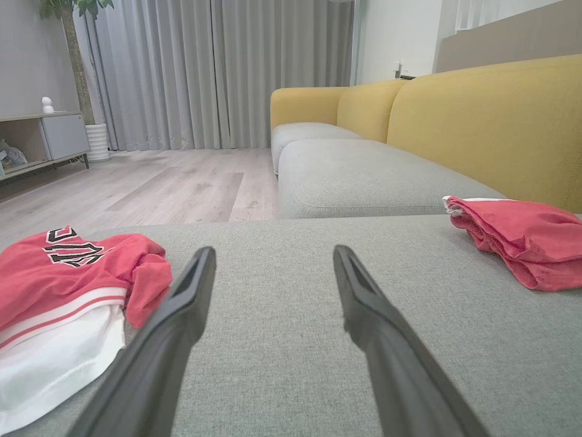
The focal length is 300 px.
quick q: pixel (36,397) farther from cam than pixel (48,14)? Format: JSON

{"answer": false}

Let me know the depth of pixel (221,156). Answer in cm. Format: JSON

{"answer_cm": 315}

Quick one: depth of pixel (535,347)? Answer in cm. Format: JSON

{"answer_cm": 24}

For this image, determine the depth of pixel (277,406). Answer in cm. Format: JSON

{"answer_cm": 19}

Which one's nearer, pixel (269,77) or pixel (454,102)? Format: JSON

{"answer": "pixel (454,102)"}

